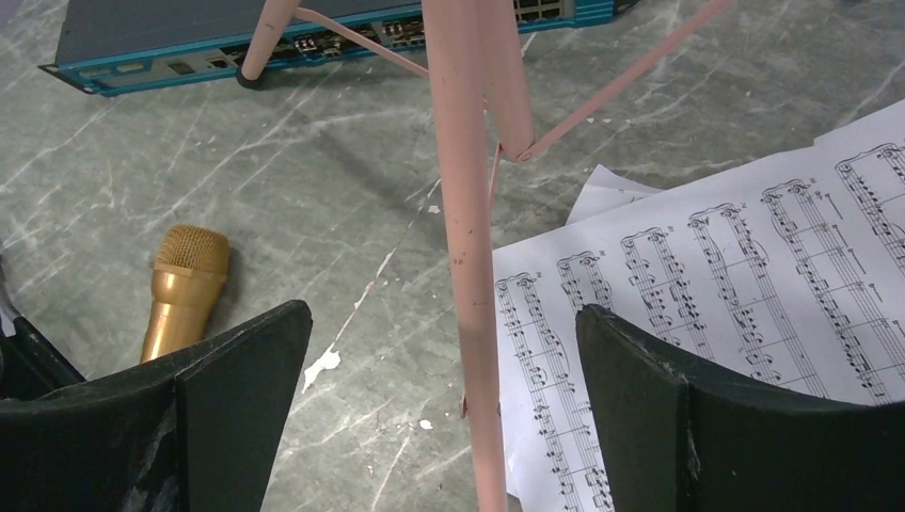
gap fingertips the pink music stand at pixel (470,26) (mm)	83
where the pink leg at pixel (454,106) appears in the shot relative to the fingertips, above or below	above
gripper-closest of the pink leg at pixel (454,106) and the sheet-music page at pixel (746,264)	pink leg
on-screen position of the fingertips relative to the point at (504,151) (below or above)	below
